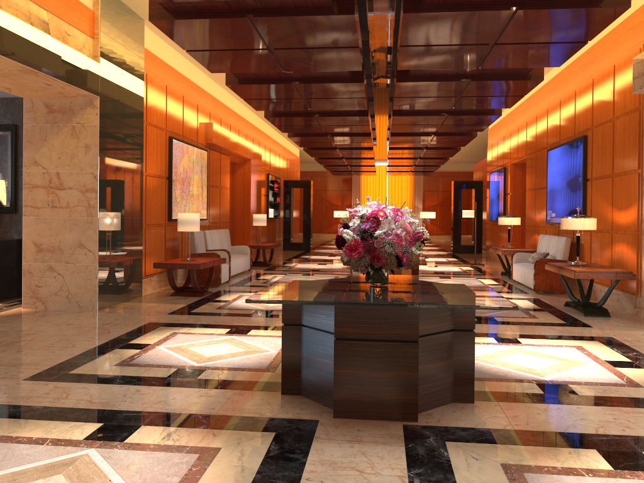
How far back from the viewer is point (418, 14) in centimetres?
560

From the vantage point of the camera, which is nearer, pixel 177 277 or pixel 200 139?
pixel 177 277

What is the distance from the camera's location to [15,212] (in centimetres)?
834

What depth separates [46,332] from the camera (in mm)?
5837

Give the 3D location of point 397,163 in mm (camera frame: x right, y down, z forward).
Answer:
(2899, -2136, 21497)

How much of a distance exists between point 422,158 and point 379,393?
1701cm

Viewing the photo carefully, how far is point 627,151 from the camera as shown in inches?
293

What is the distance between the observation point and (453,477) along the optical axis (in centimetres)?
268

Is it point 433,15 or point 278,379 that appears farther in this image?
point 433,15

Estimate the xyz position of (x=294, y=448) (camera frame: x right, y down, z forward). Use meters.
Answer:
(-0.15, 1.23, 2.99)

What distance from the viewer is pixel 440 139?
14.7 meters

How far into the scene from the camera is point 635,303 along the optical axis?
286 inches

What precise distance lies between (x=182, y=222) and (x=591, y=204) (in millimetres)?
6346

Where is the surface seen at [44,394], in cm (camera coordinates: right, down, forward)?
(-191, 121, 384)

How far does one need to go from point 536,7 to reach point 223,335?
4524 mm

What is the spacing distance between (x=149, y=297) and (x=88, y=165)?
224cm

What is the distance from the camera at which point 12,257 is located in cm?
795

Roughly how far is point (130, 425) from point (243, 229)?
11734 mm

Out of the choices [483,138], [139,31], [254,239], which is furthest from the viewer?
[483,138]

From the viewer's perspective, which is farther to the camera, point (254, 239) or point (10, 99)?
point (254, 239)

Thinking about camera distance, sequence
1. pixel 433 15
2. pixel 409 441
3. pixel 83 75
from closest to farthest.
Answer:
1. pixel 409 441
2. pixel 433 15
3. pixel 83 75

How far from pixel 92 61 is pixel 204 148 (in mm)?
4578

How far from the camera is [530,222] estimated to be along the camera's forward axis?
483 inches
